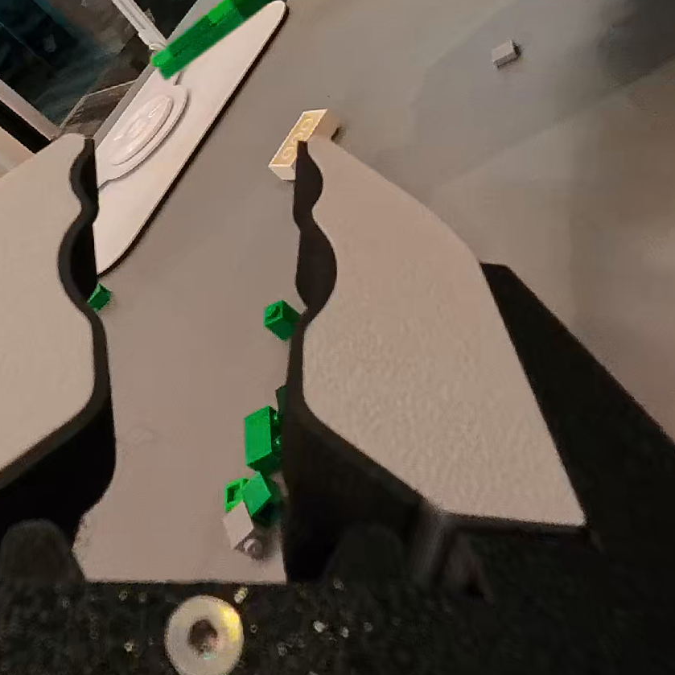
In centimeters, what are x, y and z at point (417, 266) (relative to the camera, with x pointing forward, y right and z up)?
(9.7, 1.1, 1.1)

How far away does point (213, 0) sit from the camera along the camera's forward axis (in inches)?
20.69

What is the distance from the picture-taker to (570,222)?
18.6 centimetres

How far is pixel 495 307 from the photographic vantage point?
0.093 metres

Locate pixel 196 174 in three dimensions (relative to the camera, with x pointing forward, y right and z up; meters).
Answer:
(0.345, -0.079, 0.091)

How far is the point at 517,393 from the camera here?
0.084 metres

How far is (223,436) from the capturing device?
224 millimetres

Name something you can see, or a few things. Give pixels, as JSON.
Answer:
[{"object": "cream brick", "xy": [302, 143]}]

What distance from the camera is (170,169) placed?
0.359m

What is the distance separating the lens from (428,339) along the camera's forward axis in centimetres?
8.8

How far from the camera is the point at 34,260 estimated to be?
0.281 feet
